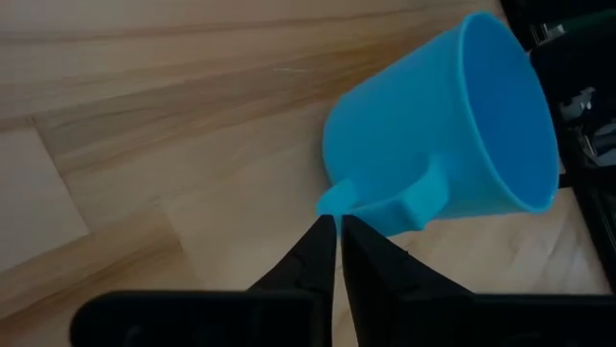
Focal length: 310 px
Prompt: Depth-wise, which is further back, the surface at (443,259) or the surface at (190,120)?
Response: surface at (443,259)

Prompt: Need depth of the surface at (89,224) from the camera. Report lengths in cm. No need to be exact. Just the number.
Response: 11

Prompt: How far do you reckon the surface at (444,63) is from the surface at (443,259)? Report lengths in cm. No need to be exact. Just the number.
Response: 17

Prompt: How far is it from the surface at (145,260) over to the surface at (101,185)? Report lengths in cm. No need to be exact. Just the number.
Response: 3

